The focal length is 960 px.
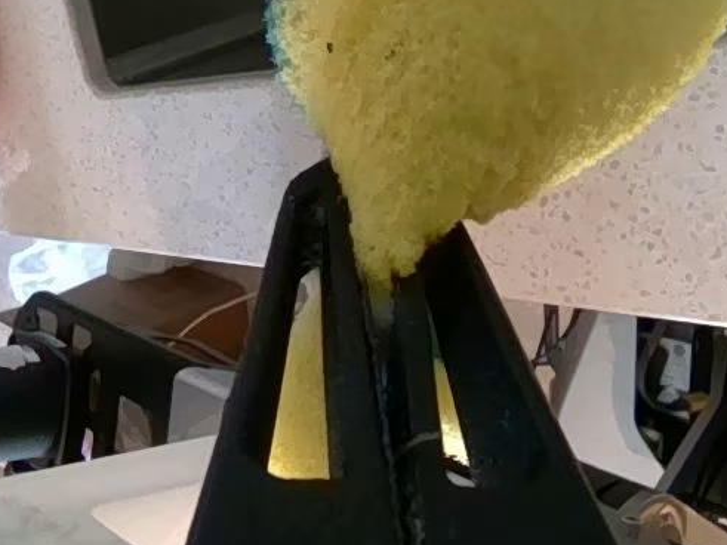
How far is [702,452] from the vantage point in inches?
39.78

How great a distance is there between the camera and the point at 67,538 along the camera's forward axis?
1.221 feet

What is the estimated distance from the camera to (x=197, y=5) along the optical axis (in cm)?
62.2

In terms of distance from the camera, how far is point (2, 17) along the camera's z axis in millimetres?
613

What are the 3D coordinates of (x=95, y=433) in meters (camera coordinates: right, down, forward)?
(-0.203, 0.120, 0.707)

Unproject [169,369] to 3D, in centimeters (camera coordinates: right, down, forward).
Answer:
(-13.5, 6.5, 64.9)

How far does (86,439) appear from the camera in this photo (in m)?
0.706

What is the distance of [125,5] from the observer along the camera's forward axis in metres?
0.582

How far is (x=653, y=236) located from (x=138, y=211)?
331mm

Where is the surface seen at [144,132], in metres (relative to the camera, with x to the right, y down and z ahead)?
(-0.129, -0.082, 0.545)

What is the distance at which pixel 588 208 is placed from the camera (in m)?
0.367

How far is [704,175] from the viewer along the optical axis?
1.097 ft

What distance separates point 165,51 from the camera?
59.9 cm
